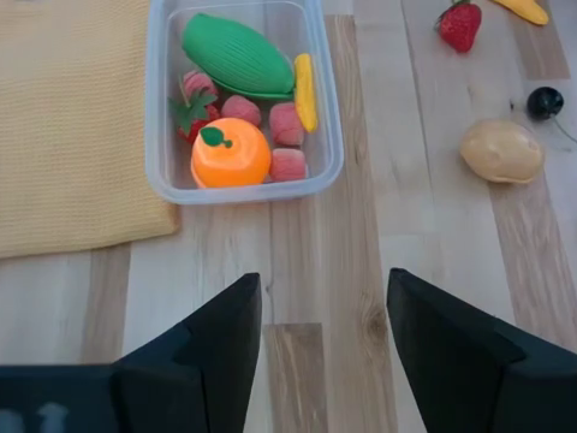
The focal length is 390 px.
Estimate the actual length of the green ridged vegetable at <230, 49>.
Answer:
86 mm.
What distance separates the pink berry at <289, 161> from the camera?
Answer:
271 mm.
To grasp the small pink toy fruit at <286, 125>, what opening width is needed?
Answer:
22 mm.
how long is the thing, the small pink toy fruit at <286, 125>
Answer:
31 mm.
